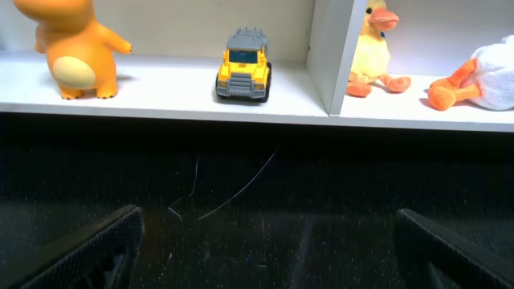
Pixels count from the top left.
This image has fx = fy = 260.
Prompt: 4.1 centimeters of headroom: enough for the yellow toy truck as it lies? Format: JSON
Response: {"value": false}

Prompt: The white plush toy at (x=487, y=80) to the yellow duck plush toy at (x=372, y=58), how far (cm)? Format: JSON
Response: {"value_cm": 13.1}

